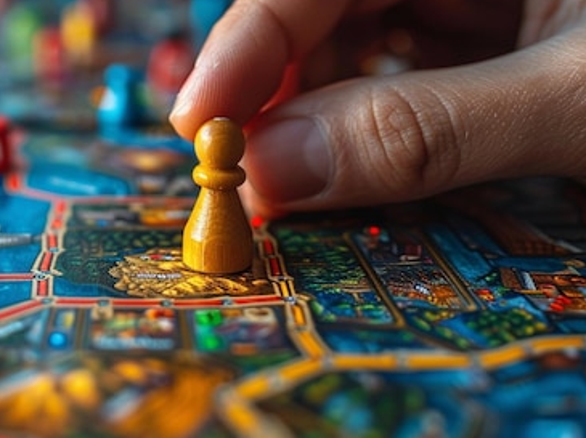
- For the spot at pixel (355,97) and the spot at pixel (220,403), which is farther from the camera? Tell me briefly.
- The spot at pixel (355,97), I'd say.
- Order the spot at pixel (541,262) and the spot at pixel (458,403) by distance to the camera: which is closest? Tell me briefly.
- Going with the spot at pixel (458,403).
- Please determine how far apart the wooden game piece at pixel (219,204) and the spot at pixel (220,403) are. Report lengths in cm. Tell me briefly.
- My estimate is 5.4 centimetres.
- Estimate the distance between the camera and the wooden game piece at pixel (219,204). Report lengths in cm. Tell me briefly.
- 25.5 centimetres, roughly.
